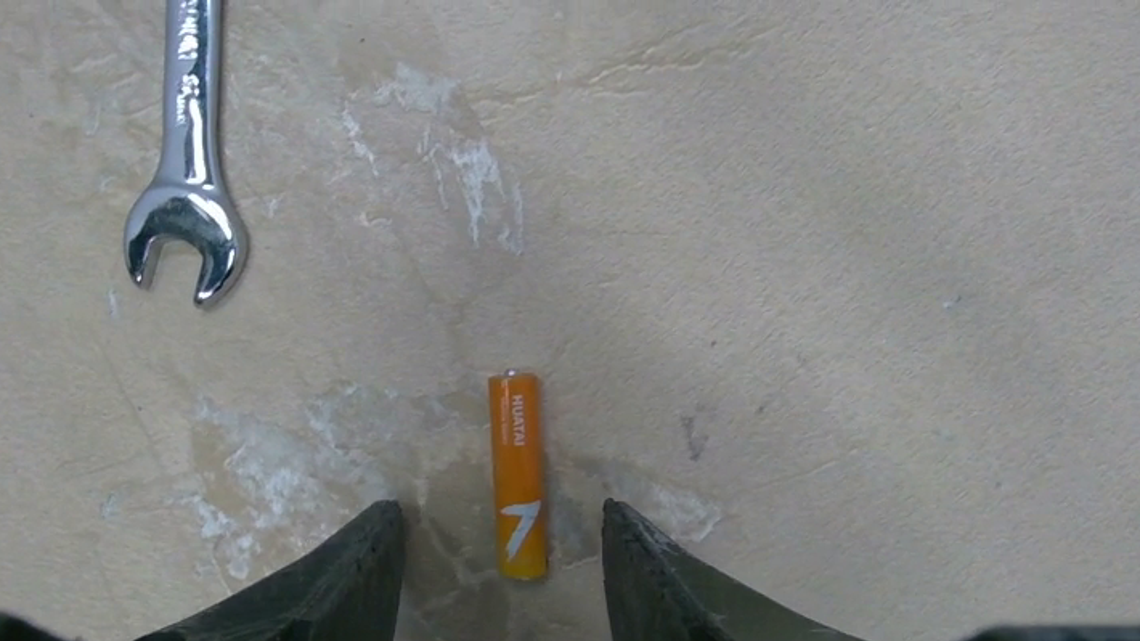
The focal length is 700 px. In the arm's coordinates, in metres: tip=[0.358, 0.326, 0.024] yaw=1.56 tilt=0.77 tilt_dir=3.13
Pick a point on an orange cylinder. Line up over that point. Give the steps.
Orange cylinder: at (516, 389)
Where the gripper would land: (503, 518)
Error right in the picture ≈ 0.003 m
Error up in the picture ≈ 0.028 m
Picture right, in the arm's axes = (cos(yaw), sin(yaw)) = (cos(1.56), sin(1.56)) = (0.011, 1.000)
Picture up, in the arm's axes = (-sin(yaw), cos(yaw)) = (-1.000, 0.011)
Move = error right × picture right + error up × picture up = 0.003 × (0.011, 1.000) + 0.028 × (-1.000, 0.011) = (-0.028, 0.003) m
Target = tip + move = (0.358, 0.326) + (-0.028, 0.003) = (0.330, 0.329) m
Distance to move = √((-0.028)² + 0.003²) = 0.028 m
Lined up before the move (within 0.02 m)? 0.028 ≥ 0.02, so no
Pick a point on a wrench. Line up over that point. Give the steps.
Wrench: at (185, 208)
Where the gripper would land: (503, 518)
Error right in the picture ≈ -0.066 m
Error up in the picture ≈ 0.065 m
Picture right, in the arm's axes = (cos(yaw), sin(yaw)) = (cos(1.56), sin(1.56)) = (0.011, 1.000)
Picture up, in the arm's axes = (-sin(yaw), cos(yaw)) = (-1.000, 0.011)
Move = error right × picture right + error up × picture up = -0.066 × (0.011, 1.000) + 0.065 × (-1.000, 0.011) = (-0.066, -0.065) m
Target = tip + move = (0.358, 0.326) + (-0.066, -0.065) = (0.292, 0.261) m
Distance to move = √((-0.066)² + (-0.065)²) = 0.093 m
Lined up before the move (within 0.02 m)? 0.093 ≥ 0.02, so no
